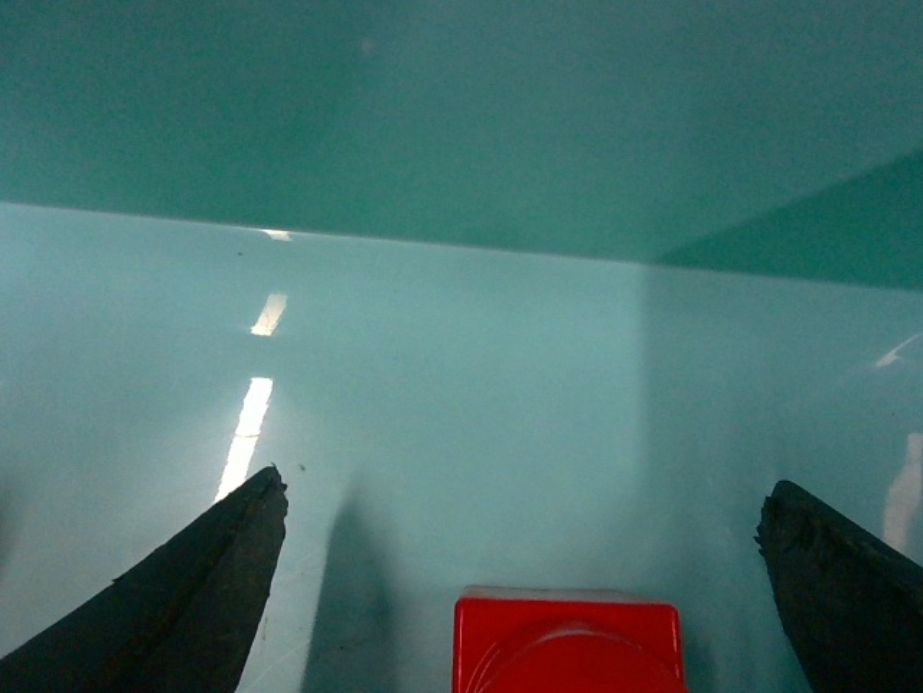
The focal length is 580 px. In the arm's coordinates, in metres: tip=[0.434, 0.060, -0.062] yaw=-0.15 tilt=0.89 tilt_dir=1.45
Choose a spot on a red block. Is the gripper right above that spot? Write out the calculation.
Red block: at (567, 641)
Going straight down, the gripper lands at: (519, 501)
Gap right in the image ≈ 0.004 m
Gap up in the image ≈ -0.022 m
Image right, in the arm's axes = (cos(yaw), sin(yaw)) = (cos(-0.15), sin(-0.15)) = (0.989, -0.149)
Image up, in the arm's axes = (-sin(yaw), cos(yaw)) = (0.149, 0.989)
Move = gap right · image right + gap up · image up = 0.004 · (0.989, -0.149) + (-0.022) · (0.149, 0.989) = (0.001, -0.022) m
New position = tip + move = (0.434, 0.060) + (0.001, -0.022) = (0.435, 0.038) m
Length of the move = √(0.001² + (-0.022)²) = 0.022 m
Lined up (within 0.02 m)? 0.022 ≥ 0.02, so no
